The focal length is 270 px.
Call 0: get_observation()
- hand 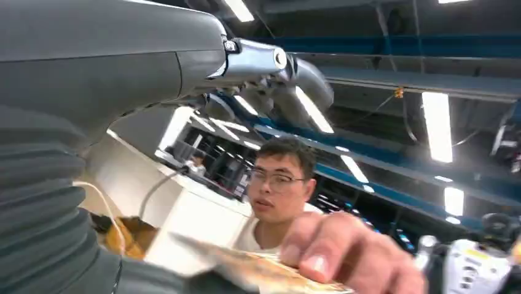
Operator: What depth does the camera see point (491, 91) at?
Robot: 1.91 m
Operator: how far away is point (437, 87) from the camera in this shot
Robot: 2.14 m
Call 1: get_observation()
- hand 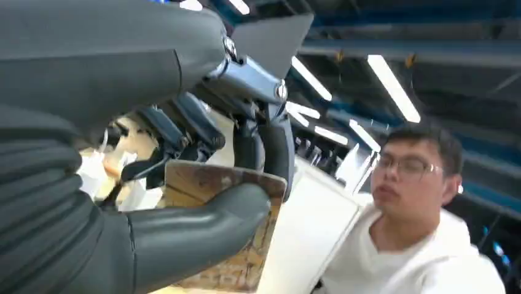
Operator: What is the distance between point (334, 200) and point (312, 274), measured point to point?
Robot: 0.17 m
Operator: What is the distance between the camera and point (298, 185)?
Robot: 0.45 m
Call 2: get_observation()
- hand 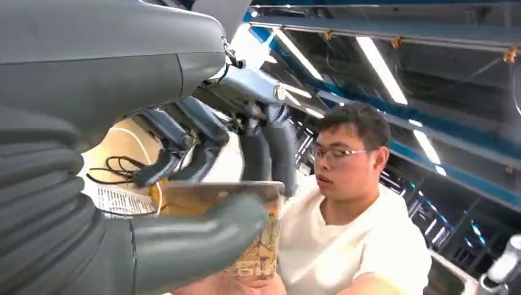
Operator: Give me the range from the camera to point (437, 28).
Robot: 2.20 m
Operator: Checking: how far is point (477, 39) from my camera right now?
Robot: 1.96 m
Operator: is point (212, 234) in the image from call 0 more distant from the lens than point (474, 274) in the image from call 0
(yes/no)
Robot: No
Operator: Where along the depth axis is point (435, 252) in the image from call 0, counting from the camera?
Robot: 1.73 m
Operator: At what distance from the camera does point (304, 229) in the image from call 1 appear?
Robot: 0.49 m
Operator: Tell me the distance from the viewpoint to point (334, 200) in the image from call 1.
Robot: 0.50 m
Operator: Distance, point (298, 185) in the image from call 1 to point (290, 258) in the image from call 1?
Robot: 0.15 m
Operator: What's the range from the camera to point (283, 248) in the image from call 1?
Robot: 0.48 m
